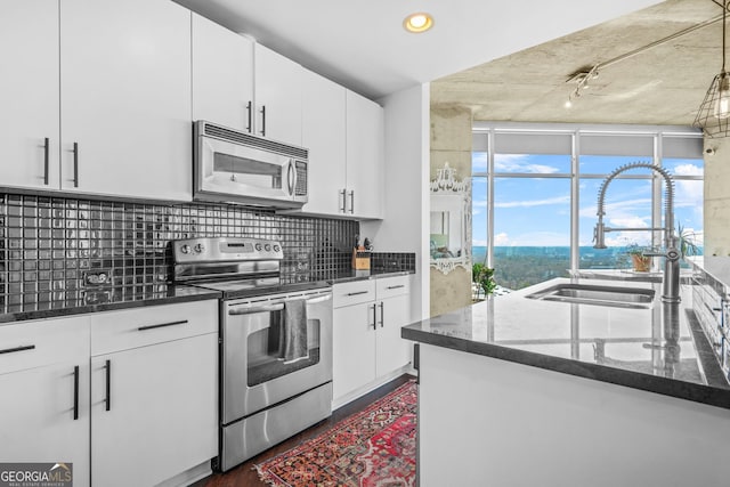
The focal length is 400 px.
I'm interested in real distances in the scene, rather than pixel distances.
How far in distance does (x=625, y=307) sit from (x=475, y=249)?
438 cm

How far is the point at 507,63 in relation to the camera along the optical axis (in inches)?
150

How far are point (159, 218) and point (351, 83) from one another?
77.1 inches

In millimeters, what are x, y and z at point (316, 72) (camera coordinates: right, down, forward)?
(-393, -1388, 3207)

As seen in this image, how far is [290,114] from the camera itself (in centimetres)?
268

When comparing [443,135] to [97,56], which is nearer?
[97,56]

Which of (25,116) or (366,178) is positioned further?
(366,178)

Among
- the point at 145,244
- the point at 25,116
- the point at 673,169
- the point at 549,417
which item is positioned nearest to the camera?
the point at 549,417

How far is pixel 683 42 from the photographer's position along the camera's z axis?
3.37 m

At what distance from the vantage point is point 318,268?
3340mm

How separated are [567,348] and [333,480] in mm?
1451

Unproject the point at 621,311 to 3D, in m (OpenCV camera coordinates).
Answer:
(0.84, 0.23, 1.30)

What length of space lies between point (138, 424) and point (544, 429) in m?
1.56

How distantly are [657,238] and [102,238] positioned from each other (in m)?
6.37

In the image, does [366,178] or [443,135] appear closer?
[366,178]

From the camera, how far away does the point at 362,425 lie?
244 cm

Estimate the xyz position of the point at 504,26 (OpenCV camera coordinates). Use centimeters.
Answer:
(87, -135, 247)

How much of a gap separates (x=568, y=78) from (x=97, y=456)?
4821 mm

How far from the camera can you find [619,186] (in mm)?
5941

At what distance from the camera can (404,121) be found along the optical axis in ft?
11.4

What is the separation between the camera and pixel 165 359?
1.72 m

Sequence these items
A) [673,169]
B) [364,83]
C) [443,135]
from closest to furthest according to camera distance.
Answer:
[364,83], [443,135], [673,169]

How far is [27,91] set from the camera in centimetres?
157
